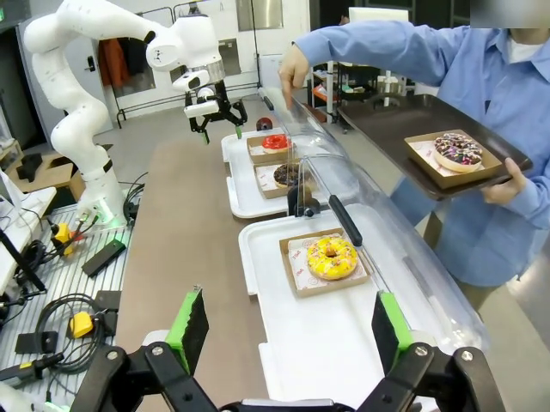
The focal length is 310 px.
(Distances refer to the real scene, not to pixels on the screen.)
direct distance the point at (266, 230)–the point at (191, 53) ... 44.3cm
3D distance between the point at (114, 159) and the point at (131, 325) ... 300.4cm
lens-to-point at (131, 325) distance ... 49.6cm
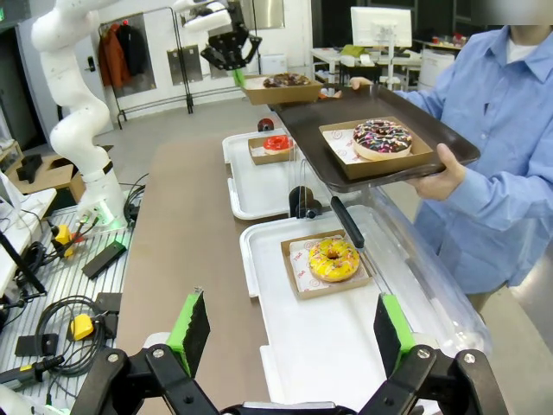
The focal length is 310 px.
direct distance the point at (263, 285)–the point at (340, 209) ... 22.7cm
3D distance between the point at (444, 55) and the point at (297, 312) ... 333.5cm
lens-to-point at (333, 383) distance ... 40.2cm
